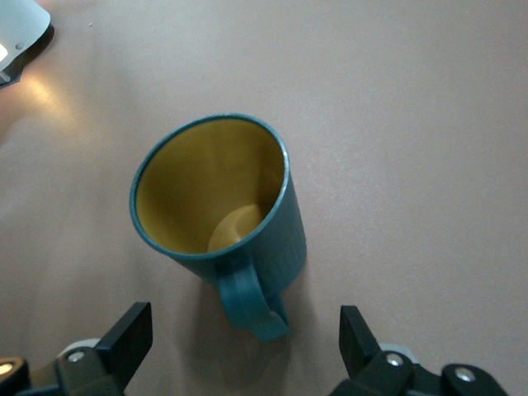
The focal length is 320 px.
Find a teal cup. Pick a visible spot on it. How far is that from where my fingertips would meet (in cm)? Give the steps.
Where the fingertips would meet: at (246, 322), depth ≈ 16.4 cm
Teal cup: at (213, 201), depth ≈ 22.8 cm
Ahead = object depth - fingertip depth = 22.8 - 16.4 = 6.4 cm
Right of the fingertips ≈ -2.8 cm
Down from the fingertips ≈ -6.2 cm
Total distance = √(ahead² + right² + down²) = √(6.4² + (-2.8)² + (-6.2)²) = 9.3 cm
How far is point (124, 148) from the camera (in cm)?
32.2
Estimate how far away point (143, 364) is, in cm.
21.1
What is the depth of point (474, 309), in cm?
18.6
